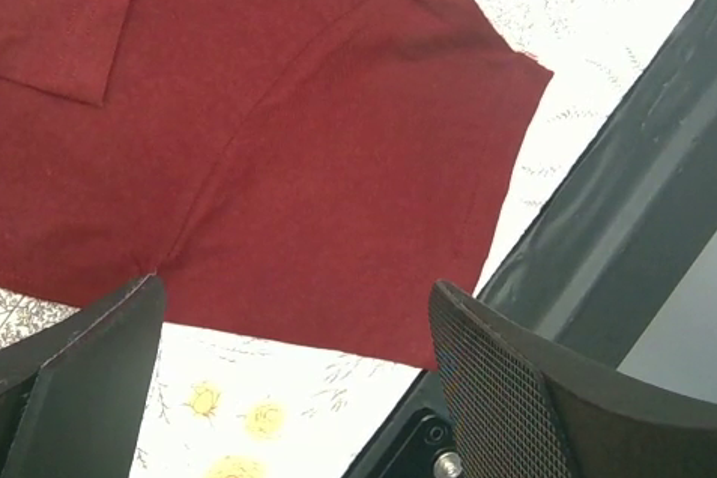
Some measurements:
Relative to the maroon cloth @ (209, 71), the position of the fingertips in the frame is lower.
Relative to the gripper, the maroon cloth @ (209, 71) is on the left.
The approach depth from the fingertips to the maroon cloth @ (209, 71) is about 15.0 cm.
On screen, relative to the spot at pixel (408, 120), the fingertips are lower.
